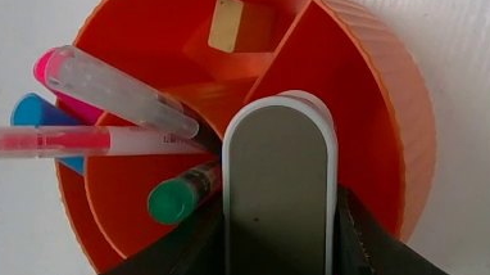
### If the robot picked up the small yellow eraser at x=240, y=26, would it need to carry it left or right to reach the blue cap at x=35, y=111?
Left

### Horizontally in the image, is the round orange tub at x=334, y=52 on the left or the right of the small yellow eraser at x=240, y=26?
Right

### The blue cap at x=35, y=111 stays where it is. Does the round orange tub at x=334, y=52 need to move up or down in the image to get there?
Down

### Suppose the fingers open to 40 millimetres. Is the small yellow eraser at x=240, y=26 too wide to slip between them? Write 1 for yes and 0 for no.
0

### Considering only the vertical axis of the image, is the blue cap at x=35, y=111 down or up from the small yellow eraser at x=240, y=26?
Down

